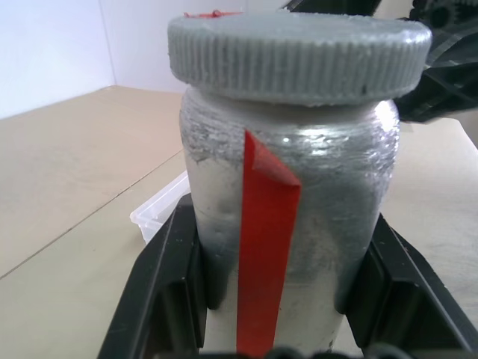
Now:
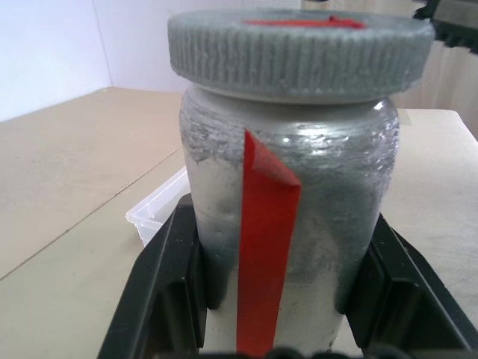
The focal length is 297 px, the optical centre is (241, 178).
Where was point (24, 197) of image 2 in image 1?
[26, 195]
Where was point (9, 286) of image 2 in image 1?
[11, 284]
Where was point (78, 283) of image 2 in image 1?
[79, 282]
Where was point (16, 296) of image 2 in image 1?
[17, 294]
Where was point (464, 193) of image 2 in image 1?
[465, 202]
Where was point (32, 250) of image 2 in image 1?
[34, 248]
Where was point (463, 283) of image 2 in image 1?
[463, 291]
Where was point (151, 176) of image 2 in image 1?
[154, 177]
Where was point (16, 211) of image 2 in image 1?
[18, 208]
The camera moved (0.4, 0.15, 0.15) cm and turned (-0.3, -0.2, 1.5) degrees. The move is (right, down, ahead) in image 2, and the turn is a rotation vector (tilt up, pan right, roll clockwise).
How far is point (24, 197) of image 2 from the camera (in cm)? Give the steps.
Same point in image 1: (26, 195)
Lens distortion: too large to triangulate
Depth by eye ≈ 32.2 cm
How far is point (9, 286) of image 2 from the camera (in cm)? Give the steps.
Same point in image 1: (11, 284)
Lens distortion: too large to triangulate
Depth by eye ≈ 21.6 cm
